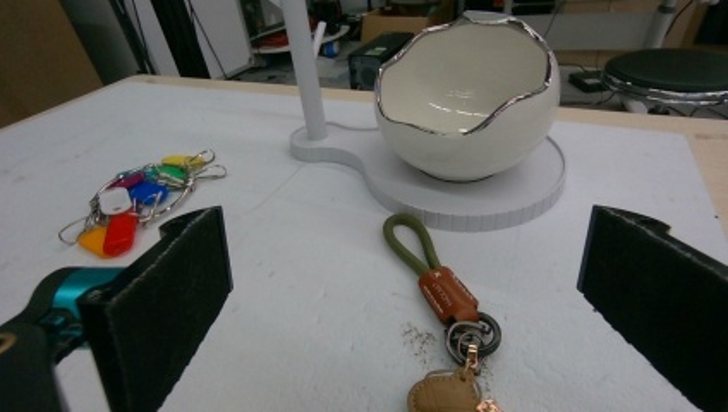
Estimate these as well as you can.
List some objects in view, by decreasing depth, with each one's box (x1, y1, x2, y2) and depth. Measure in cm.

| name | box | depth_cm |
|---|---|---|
| black round stool | [603, 48, 728, 113] | 90.1 |
| colorful key tag bunch | [58, 149, 227, 258] | 33.1 |
| white ceramic bowl | [374, 14, 560, 182] | 32.3 |
| white plastic stand | [282, 0, 565, 232] | 27.6 |
| green loop keychain | [383, 213, 501, 364] | 20.5 |
| colorful key tag bunch | [383, 213, 501, 412] | 19.3 |

